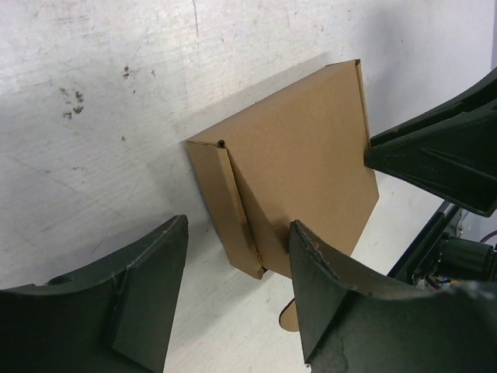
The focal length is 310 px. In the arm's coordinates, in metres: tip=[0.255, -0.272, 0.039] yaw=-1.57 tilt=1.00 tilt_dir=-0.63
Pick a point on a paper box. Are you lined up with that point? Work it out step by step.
Paper box: pixel (282, 162)
Where the gripper would land, going straight down: (232, 223)
Error right in the picture ≈ 0.022 m
Error up in the picture ≈ 0.030 m
Picture right, in the arm's axes = (cos(yaw), sin(yaw)) = (cos(-1.57), sin(-1.57)) = (0.001, -1.000)
Picture up, in the arm's axes = (-sin(yaw), cos(yaw)) = (1.000, 0.001)
Move = error right · picture right + error up · picture up = 0.022 · (0.001, -1.000) + 0.030 · (1.000, 0.001) = (0.030, -0.022) m
Goal = tip + move = (0.255, -0.272) + (0.030, -0.022) = (0.285, -0.294) m
Distance to move = √(0.030² + (-0.022)²) = 0.037 m
Lined up (within 0.02 m)? 0.037 ≥ 0.02, so no
